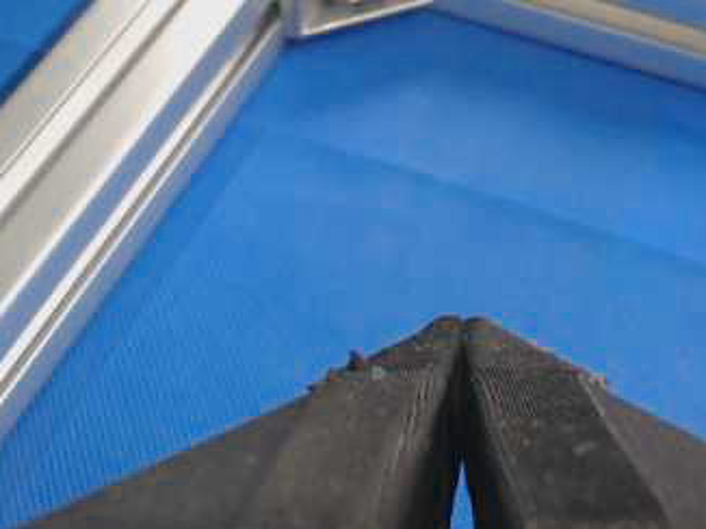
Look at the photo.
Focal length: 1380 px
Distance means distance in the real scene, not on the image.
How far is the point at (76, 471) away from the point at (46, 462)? Around 6 mm
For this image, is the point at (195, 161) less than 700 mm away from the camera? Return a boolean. True
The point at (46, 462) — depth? Around 257 mm
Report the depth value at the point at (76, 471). Around 256 mm
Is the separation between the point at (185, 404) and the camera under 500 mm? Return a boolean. True
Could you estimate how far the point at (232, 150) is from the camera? Around 310 mm
